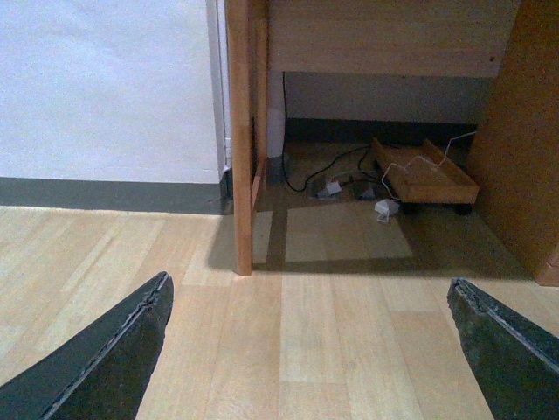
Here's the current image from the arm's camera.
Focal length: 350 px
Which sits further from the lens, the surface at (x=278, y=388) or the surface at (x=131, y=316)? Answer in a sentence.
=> The surface at (x=278, y=388) lies farther out.
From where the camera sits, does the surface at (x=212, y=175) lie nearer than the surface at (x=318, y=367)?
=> No.
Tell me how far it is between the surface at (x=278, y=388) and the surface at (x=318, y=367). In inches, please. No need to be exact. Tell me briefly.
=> roughly 3 inches
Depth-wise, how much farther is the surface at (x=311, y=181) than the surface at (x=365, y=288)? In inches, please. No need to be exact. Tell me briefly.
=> 19 inches.
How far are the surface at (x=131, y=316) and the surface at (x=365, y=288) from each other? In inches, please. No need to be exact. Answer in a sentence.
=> They're about 32 inches apart.
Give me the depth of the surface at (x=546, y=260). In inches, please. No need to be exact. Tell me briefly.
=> About 32 inches from the camera.
